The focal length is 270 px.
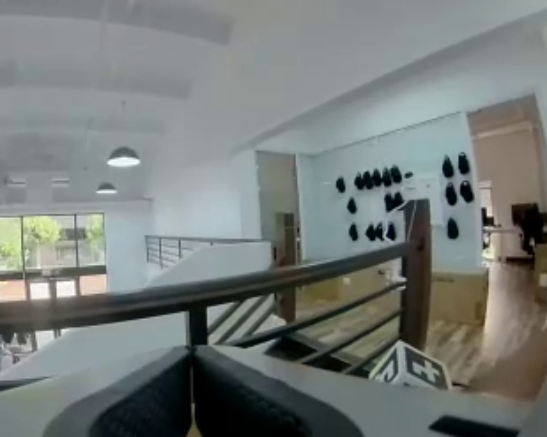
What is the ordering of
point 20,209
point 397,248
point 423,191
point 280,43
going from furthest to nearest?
point 20,209 → point 423,191 → point 280,43 → point 397,248

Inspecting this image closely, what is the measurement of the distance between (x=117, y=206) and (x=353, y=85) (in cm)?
578.9

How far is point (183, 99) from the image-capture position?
4.24m

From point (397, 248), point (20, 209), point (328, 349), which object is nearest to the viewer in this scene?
point (328, 349)

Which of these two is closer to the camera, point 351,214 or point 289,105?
point 289,105

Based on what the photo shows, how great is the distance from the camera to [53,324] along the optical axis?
18.68 inches

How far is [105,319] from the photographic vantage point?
0.56 metres

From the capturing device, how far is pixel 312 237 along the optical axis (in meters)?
4.77

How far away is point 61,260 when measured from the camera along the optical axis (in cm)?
501.5

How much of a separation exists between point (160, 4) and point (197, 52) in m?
1.01

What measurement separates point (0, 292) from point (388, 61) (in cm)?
813.1

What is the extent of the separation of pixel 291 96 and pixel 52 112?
4.14m

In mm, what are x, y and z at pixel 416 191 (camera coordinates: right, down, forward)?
(1907, -340, 3579)

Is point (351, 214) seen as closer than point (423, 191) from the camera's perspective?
No

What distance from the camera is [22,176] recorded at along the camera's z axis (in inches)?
159.45

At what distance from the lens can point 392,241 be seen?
3.87m

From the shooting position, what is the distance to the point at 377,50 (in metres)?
1.87

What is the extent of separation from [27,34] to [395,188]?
204.00 inches

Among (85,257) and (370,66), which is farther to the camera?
(85,257)

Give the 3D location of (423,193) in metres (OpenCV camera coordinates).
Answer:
(1.972, -0.312, 3.511)

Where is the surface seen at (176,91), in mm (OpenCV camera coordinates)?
(-1534, -2185, 4045)

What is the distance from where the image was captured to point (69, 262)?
5151mm

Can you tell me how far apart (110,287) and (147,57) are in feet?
17.43
